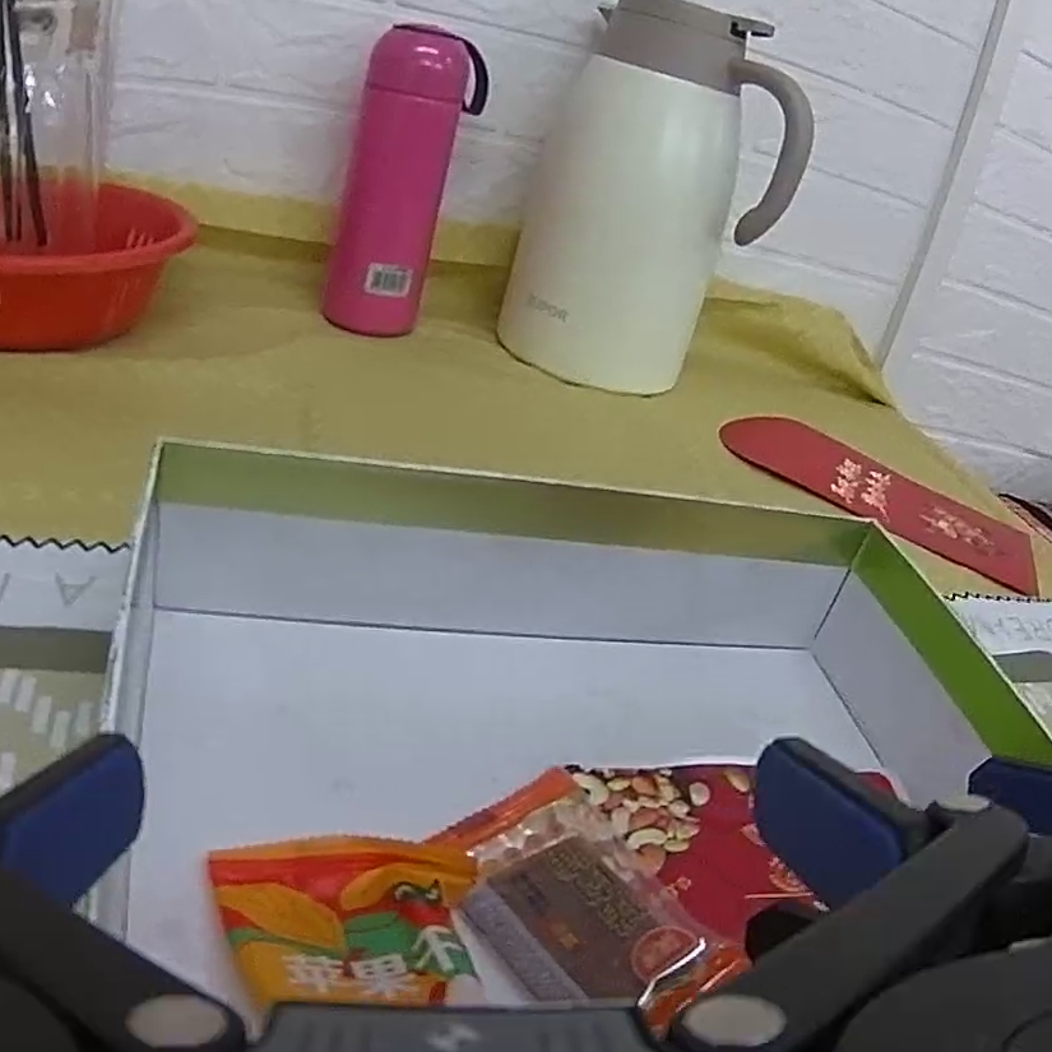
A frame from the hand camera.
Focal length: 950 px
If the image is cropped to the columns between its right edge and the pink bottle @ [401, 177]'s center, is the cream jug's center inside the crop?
yes
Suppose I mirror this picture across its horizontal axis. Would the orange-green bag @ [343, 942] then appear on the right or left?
left
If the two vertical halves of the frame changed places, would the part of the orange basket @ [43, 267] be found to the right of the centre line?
yes
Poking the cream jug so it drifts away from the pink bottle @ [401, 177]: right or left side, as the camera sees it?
left
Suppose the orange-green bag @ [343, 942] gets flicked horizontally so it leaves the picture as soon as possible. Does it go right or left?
left
